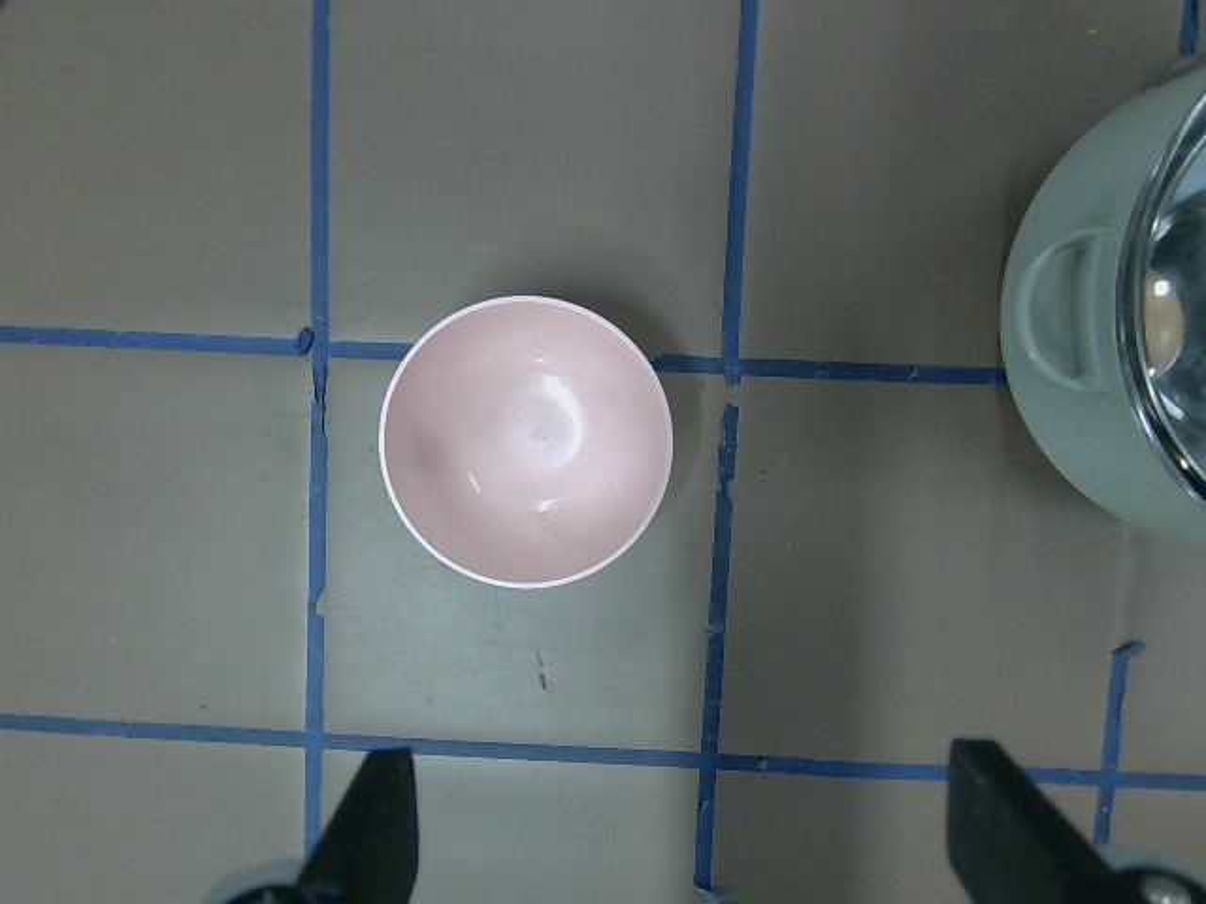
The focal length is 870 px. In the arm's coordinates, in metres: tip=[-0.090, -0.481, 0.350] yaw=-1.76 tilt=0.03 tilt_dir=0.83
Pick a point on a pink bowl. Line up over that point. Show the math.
Pink bowl: at (524, 441)
Where the gripper would land: (648, 517)
Error right in the picture ≈ -0.070 m
Error up in the picture ≈ 0.035 m
Picture right, in the arm's axes = (cos(yaw), sin(yaw)) = (cos(-1.76), sin(-1.76)) = (-0.188, -0.982)
Picture up, in the arm's axes = (-sin(yaw), cos(yaw)) = (0.982, -0.188)
Move = error right × picture right + error up × picture up = -0.070 × (-0.188, -0.982) + 0.035 × (0.982, -0.188) = (0.048, 0.062) m
New position = tip + move = (-0.090, -0.481) + (0.048, 0.062) = (-0.042, -0.419) m
Distance to move = √(0.048² + 0.062²) = 0.078 m
Already lined up (within 0.02 m)? 0.078 ≥ 0.02, so no
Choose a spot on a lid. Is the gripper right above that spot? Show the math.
Lid: at (1161, 281)
Where the gripper would land: (648, 517)
Error right in the picture ≈ 0.264 m
Error up in the picture ≈ 0.119 m
Picture right, in the arm's axes = (cos(yaw), sin(yaw)) = (cos(-1.76), sin(-1.76)) = (-0.188, -0.982)
Picture up, in the arm's axes = (-sin(yaw), cos(yaw)) = (0.982, -0.188)
Move = error right × picture right + error up × picture up = 0.264 × (-0.188, -0.982) + 0.119 × (0.982, -0.188) = (0.067, -0.282) m
New position = tip + move = (-0.090, -0.481) + (0.067, -0.282) = (-0.023, -0.763) m
Distance to move = √(0.067² + (-0.282)²) = 0.290 m
Lined up (within 0.02 m)? 0.290 ≥ 0.02, so no
